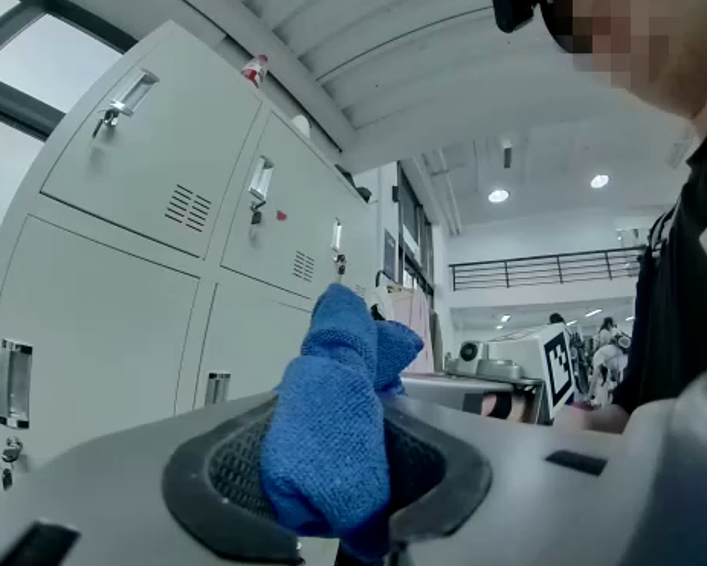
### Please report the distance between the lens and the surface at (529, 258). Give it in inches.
209.0 in

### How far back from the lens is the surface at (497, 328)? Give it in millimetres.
6120 mm

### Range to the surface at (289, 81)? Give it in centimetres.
108.1 cm

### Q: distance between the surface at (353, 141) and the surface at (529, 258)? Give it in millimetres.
5830 mm

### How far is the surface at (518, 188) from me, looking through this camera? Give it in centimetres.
462.2 cm

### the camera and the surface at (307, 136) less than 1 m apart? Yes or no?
yes

